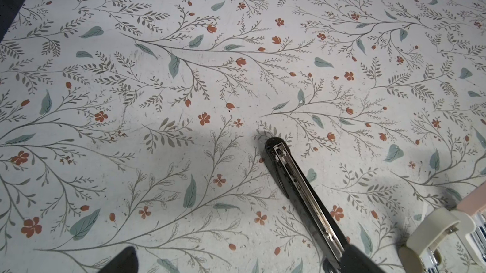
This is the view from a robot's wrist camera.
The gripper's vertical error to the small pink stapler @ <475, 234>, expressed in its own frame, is 0.115 meters down.
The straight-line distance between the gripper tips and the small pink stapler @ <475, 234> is 0.320 meters.
